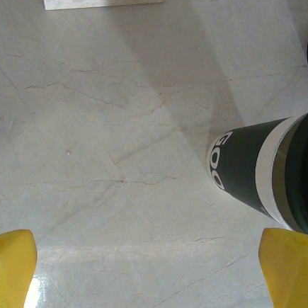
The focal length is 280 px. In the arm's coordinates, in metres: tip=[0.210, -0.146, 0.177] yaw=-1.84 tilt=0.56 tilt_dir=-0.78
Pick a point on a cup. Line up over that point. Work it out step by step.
Cup: pixel (254, 173)
Spot straight below the gripper: (92, 183)
Offset right in the picture ~ 0.096 m
Offset up in the picture ~ 0.013 m
Picture right, in the arm's axes = (cos(yaw), sin(yaw)) = (cos(-1.84), sin(-1.84)) = (-0.266, -0.964)
Picture up, in the arm's axes = (-sin(yaw), cos(yaw)) = (0.964, -0.266)
Move = offset right * picture right + offset up * picture up = 0.096 * (-0.266, -0.964) + 0.013 * (0.964, -0.266) = (-0.013, -0.096) m
New position = tip + move = (0.210, -0.146) + (-0.013, -0.096) = (0.197, -0.242) m
Distance to move = sqrt((-0.013)**2 + (-0.096)**2) = 0.097 m
Lined up before moving (within 0.02 m)? 0.097 >= 0.02, so no
